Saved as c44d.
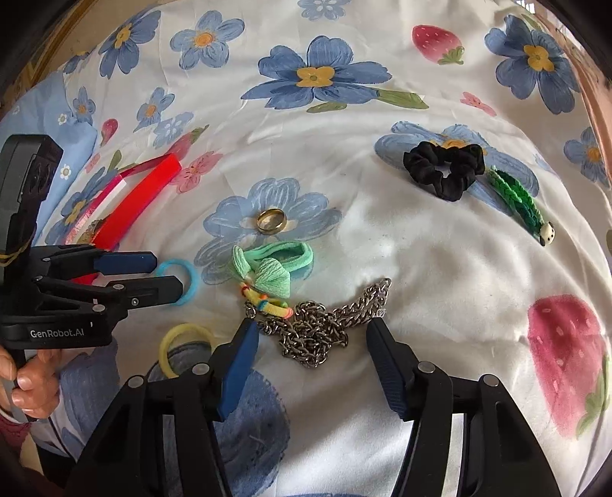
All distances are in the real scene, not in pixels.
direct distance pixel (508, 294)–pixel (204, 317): 190 mm
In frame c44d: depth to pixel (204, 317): 131 mm
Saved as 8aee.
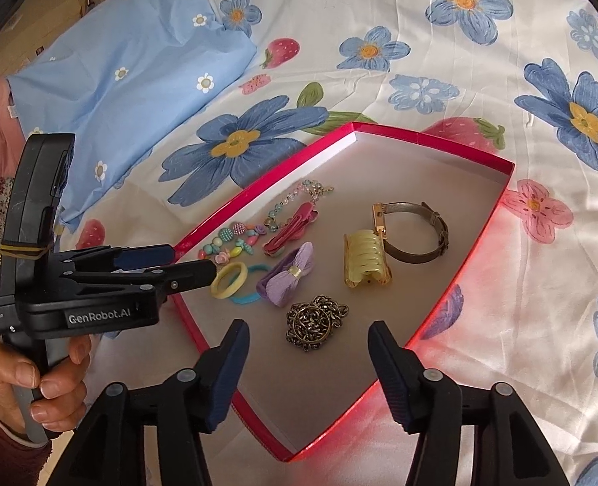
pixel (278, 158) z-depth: 320 mm
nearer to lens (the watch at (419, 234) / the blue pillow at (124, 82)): The watch
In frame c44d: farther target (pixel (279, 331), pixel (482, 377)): Pixel (279, 331)
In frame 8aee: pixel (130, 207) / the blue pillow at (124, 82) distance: 450 mm
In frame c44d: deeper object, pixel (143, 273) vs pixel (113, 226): Pixel (113, 226)
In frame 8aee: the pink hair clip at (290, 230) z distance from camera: 222 mm
